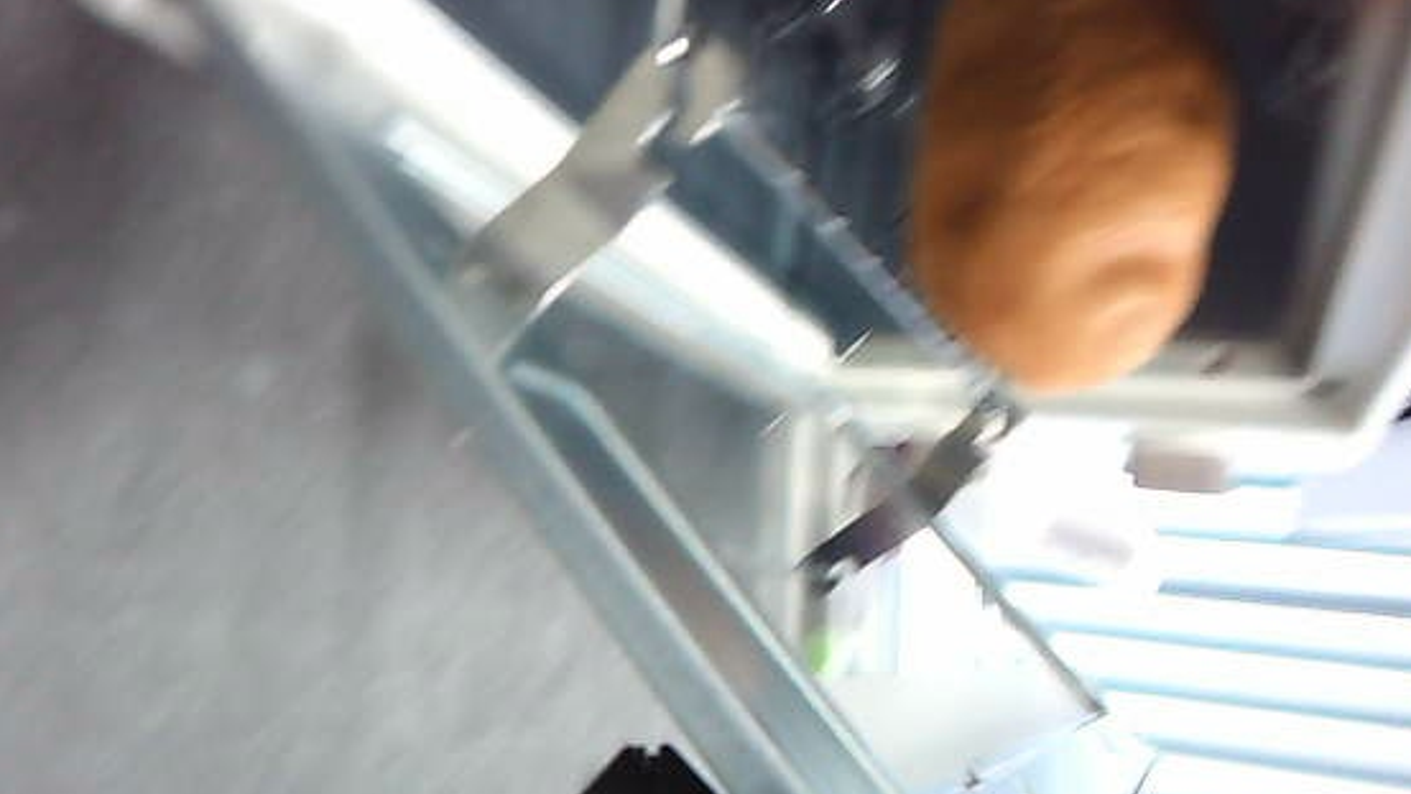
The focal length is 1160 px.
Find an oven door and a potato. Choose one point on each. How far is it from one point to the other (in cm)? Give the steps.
Oven door: pixel (679, 629), depth ≈ 12.8 cm
Potato: pixel (1067, 164), depth ≈ 21.9 cm
Gap in the image plane ≈ 11.1 cm
Depth gap = 21.9 − 12.8 = 9.1 cm
Total distance = √(gap in the image plane² + depth gap²) = √(11.1² + 9.1²) = 14.4 cm
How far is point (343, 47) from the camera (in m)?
0.180
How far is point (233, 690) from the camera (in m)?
0.233
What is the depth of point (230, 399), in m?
0.226
